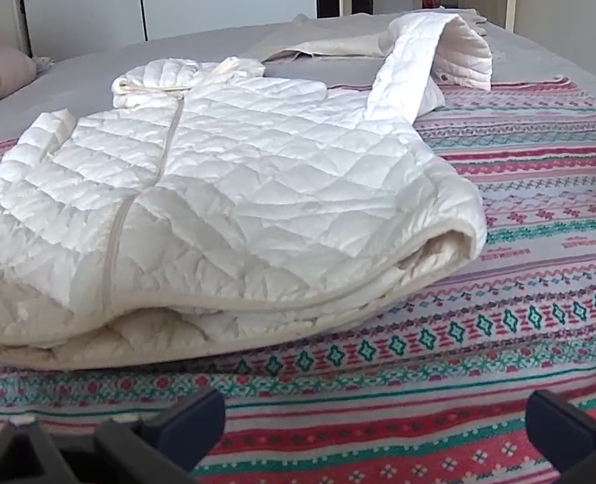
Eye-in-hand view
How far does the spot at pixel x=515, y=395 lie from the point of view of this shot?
20.8 cm
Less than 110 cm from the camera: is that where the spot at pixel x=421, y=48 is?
yes
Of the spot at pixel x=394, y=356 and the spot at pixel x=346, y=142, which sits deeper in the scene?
the spot at pixel x=346, y=142
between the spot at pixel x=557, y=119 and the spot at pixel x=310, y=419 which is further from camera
the spot at pixel x=557, y=119
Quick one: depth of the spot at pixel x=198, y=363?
24.3 cm
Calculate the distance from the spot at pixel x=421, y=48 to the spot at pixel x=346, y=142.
14.4 cm
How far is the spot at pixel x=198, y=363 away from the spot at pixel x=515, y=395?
16.6 cm
